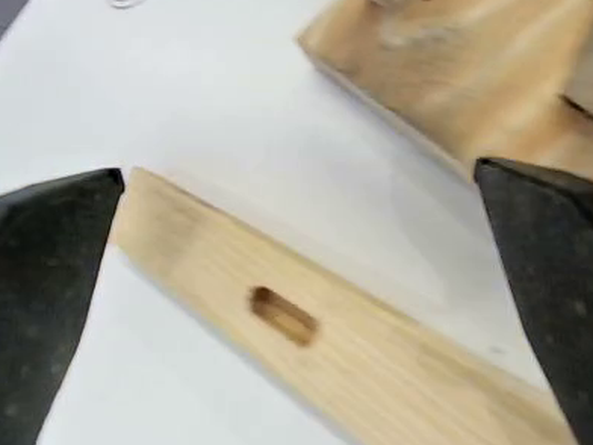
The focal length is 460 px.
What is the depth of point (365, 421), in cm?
14.4
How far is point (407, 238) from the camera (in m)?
0.17
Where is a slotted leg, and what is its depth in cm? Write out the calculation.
Position in the image: (347, 353)
Edge pixels: (322, 415), (384, 304)
Apparent size = sqrt((384 - 322)^2 + (415 - 304)^2) = 127 px
Real size: about 4.1 cm
Depth = focal length * real size / apparent size = 460 * 4.1 / 127 = 14.9 cm
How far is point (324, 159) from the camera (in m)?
0.21
